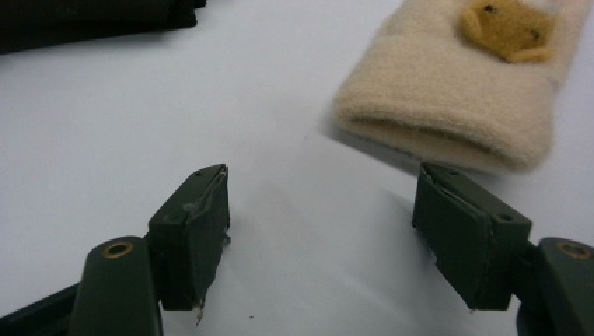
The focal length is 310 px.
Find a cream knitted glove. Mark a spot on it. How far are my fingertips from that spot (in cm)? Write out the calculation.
Where the fingertips would meet: pixel (320, 185), depth ≈ 11.2 cm
Cream knitted glove: pixel (454, 105), depth ≈ 10.7 cm
Forward = object depth − fingertip depth = 10.7 − 11.2 = -0.5 cm
Right of the fingertips ≈ 4.7 cm
Down from the fingertips ≈ -2.8 cm
Distance = √(forward² + right² + down²) = √((-0.5)² + 4.7² + (-2.8)²) = 5.5 cm
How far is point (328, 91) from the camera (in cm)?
14.9
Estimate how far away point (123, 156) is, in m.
0.130
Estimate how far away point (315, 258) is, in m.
0.107
